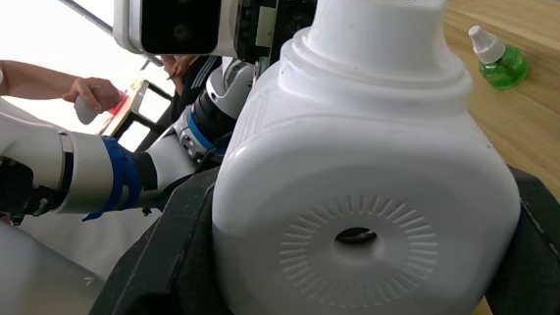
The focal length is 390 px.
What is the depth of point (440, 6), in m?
0.064
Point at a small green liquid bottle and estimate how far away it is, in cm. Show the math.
Position in the image: (504, 68)
Endpoints: (473, 49), (524, 77)
Apparent size = √((524 − 473)² + (77 − 49)²) = 58 px
Real size ≈ 6.8 cm
Depth = focal length × real size / apparent size = 390 × 6.8 / 58 = 45.7 cm
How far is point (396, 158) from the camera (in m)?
0.063
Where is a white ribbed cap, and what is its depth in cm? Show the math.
Position in the image: (488, 48)
Endpoints: (470, 30), (499, 59)
Apparent size = √((499 − 470)² + (59 − 30)²) = 41 px
Real size ≈ 4.6 cm
Depth = focal length × real size / apparent size = 390 × 4.6 / 41 = 43.8 cm
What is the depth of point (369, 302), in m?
0.080
